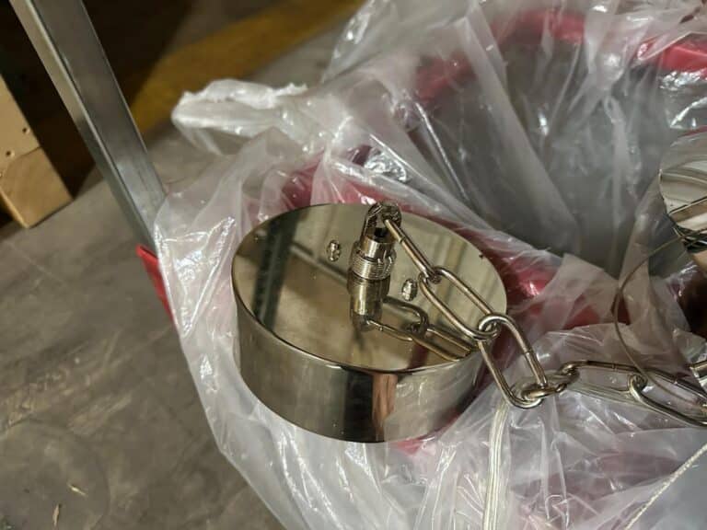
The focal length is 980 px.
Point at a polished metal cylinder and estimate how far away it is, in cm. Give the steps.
Position in the image: (336, 335)
Endpoints: (233, 272), (474, 383)
Apparent size = sqrt((474 - 233)**2 + (383 - 272)**2) = 265 px
Actual size ~ 12.5 cm
Distance = focal length * actual size / apparent size = 980 * 12.5 / 265 = 46.2 cm
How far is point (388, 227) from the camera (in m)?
0.45
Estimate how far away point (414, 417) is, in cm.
45.6
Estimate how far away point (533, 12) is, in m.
0.62
